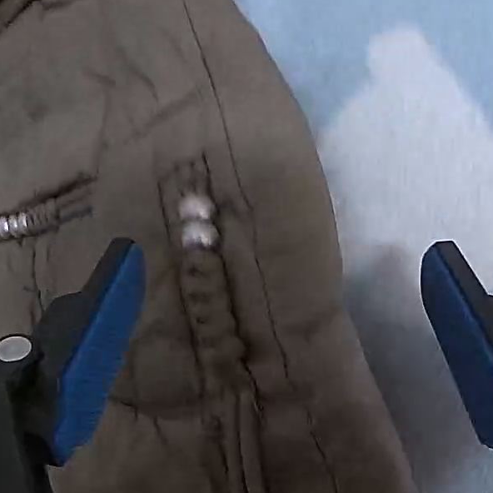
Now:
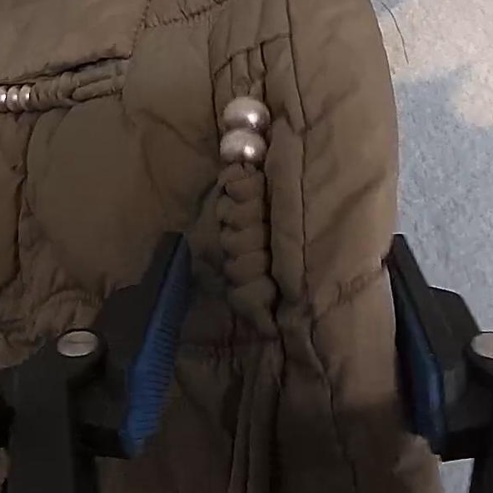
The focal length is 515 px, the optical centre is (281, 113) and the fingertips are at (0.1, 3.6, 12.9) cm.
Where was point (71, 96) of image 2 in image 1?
[57, 217]
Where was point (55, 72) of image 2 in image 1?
[42, 198]
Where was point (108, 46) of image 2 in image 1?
[78, 170]
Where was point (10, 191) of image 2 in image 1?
[25, 307]
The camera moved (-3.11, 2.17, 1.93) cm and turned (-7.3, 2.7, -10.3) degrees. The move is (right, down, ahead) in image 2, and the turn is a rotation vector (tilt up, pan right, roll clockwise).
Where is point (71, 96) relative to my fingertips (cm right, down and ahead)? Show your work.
In image 1: (57, 217)
Lens distortion: too large to triangulate
Depth ≈ 16.6 cm
Right of the camera ≈ -7.2 cm
Down from the camera ≈ -0.6 cm
Offset = (right, down, depth) - fingertips = (-7.2, -0.6, 16.6) - (0.1, 3.6, 12.9) = (-7.3, -4.2, 3.7) cm
Between the fingers? no
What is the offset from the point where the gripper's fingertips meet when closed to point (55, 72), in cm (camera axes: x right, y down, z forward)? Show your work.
In image 1: (42, 198)
Lens distortion: too large to triangulate
Depth ≈ 17.3 cm
Right of the camera ≈ -8.2 cm
Down from the camera ≈ -1.5 cm
Offset = (right, down, depth) - fingertips = (-8.2, -1.5, 17.3) - (0.1, 3.6, 12.9) = (-8.3, -5.1, 4.4) cm
Between the fingers? no
